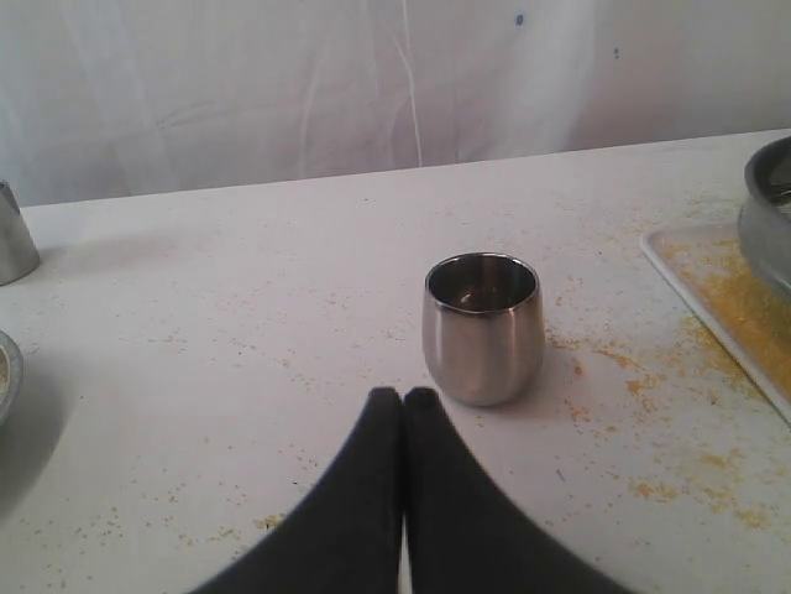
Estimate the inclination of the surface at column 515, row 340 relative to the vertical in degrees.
5 deg

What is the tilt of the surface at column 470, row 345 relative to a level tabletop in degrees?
89 deg

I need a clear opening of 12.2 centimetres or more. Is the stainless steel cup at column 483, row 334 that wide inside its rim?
No

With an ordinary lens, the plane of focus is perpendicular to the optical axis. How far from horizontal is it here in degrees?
58 deg

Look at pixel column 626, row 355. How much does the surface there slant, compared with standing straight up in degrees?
90 deg

